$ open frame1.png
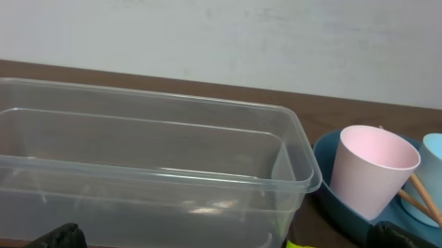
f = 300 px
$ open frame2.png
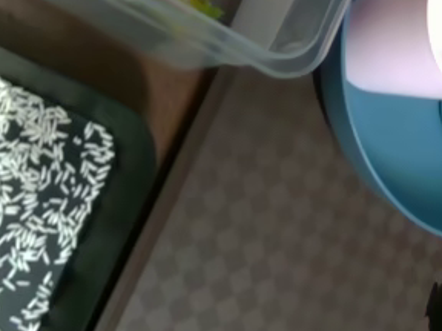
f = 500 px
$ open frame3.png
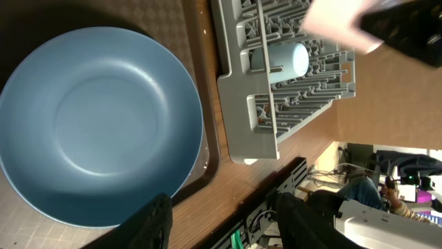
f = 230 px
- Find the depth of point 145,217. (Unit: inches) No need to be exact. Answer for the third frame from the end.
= 10
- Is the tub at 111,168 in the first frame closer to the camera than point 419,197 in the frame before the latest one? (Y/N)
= Y
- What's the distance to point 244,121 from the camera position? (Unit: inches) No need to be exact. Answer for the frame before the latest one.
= 11
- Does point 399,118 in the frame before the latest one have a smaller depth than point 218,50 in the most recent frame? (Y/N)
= Y
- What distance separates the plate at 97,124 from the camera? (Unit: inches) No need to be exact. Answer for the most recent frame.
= 10
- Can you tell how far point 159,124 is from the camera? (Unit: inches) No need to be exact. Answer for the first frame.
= 13
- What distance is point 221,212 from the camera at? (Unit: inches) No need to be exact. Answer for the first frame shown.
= 9
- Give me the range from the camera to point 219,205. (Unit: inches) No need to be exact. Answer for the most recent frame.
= 16
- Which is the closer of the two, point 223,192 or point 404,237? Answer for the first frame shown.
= point 404,237
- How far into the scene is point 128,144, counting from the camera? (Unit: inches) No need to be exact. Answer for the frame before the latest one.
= 10
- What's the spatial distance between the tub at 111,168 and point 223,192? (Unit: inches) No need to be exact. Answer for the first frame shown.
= 3
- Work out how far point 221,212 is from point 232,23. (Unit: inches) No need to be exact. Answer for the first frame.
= 16
